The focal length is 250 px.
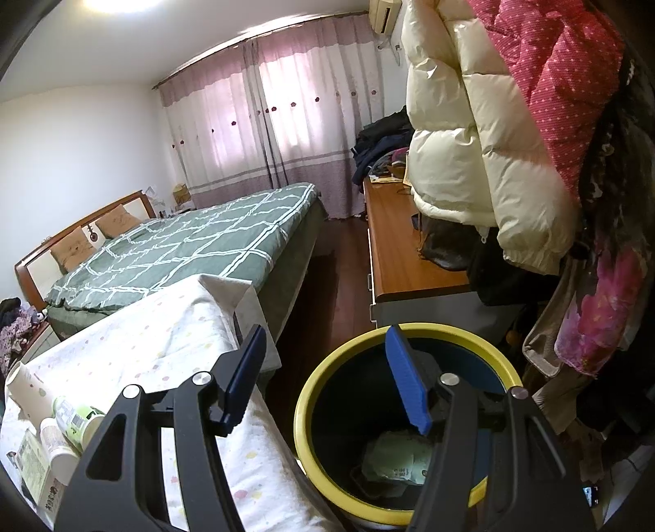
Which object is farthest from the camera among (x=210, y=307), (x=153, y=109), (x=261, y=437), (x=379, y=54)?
(x=153, y=109)

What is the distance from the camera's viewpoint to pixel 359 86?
2262mm

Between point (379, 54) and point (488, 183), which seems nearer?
point (488, 183)

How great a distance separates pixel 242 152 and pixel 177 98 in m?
1.40

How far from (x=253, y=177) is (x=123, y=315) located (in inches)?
112.28

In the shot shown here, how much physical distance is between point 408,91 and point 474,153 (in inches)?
5.04

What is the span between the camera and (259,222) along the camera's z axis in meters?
1.28

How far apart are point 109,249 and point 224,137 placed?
1.90m

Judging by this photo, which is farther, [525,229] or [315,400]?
[315,400]

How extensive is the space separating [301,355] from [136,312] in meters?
1.05

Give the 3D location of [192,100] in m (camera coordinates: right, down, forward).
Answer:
(-1.739, -2.196, 2.409)

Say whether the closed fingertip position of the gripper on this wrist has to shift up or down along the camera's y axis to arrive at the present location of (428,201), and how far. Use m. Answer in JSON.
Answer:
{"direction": "up", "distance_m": 0.130}

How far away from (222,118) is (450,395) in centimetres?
337.5

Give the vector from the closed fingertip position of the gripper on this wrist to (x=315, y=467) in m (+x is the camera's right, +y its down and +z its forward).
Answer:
(-0.010, 0.132, 0.034)

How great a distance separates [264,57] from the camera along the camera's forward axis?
212.4 cm

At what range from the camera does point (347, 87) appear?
2.24 meters

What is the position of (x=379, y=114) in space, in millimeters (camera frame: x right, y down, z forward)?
(622, -1744, 2444)

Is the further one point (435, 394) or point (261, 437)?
point (261, 437)

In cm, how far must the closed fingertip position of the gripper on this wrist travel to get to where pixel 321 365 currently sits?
15.9

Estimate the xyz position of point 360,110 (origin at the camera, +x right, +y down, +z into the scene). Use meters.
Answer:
(0.398, -1.770, 2.423)

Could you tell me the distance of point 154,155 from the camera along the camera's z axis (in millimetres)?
2585

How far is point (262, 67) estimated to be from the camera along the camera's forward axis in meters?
2.19

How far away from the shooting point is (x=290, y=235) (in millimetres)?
1300

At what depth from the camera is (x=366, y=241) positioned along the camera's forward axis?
2337 mm

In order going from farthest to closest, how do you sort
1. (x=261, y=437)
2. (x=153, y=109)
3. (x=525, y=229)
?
1. (x=153, y=109)
2. (x=525, y=229)
3. (x=261, y=437)

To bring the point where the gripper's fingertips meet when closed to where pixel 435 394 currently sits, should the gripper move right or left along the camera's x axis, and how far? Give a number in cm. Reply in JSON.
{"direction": "right", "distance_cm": 3.4}

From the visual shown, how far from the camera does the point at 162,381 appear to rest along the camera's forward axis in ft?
0.70
